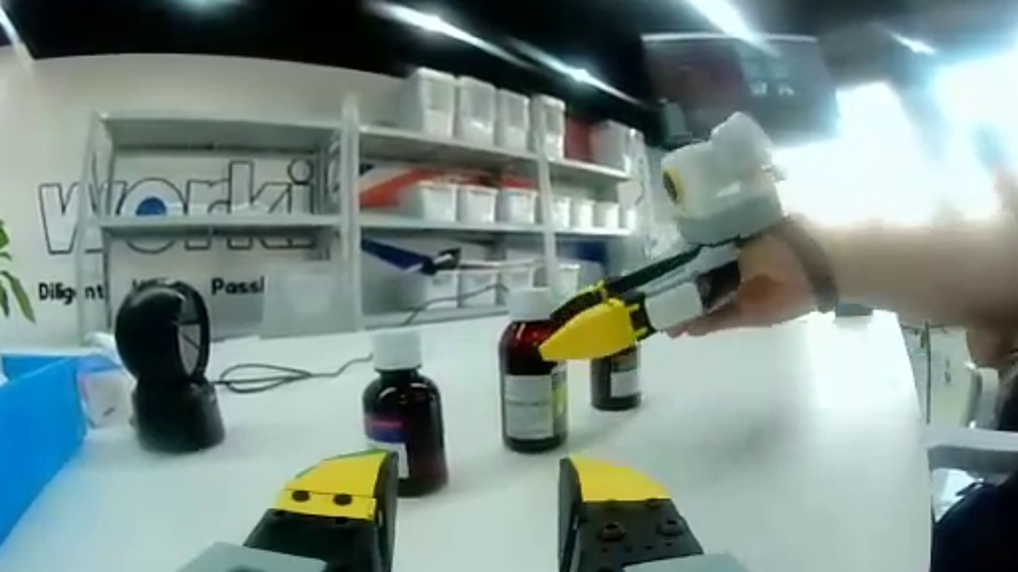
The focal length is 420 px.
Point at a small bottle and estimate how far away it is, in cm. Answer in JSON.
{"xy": [399, 402], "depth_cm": 21.9}
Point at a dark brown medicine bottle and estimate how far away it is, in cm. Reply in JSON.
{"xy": [616, 376], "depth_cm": 33.9}
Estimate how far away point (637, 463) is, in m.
0.23
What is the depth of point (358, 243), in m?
2.17
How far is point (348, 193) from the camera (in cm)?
214.1
